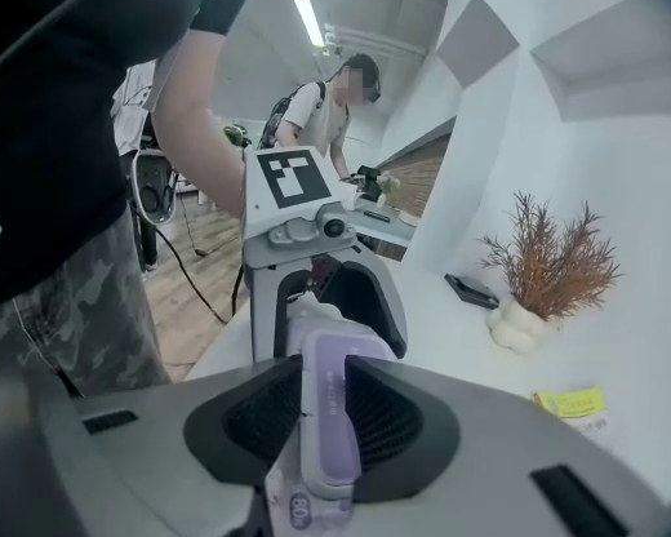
How far into the scene is the lid at (330, 393), counting from the camera? (in inches) Use a full sentence.

From where the picture was taken, the lid at (330, 393) is about 4.0 inches away.

which one closer to camera, the spot at (315, 394) or the spot at (262, 229)? Use a full sentence.

Comparing the spot at (315, 394) and the spot at (262, 229), the smaller distance from the camera belongs to the spot at (315, 394).

What's the distance to the spot at (502, 313) from the camera position? (in inches) Use a full sentence.

Looking through the camera, the spot at (502, 313) is about 11.7 inches away.

Distance between the lid at (330, 393) and the spot at (436, 271) please
(in inches) Use a full sentence.

A string stretched from the lid at (330, 393) to the spot at (436, 271) would measure 22.7 inches.

What depth does the camera see the spot at (232, 347) at? (in inches) Use a full sentence.

The spot at (232, 347) has a depth from the camera of 7.2 inches.

Which sits closer to the camera, the spot at (436, 271) or the spot at (301, 260), in this frame? Use a full sentence.

Of the spot at (436, 271) and the spot at (301, 260), the lower depth value goes to the spot at (301, 260).

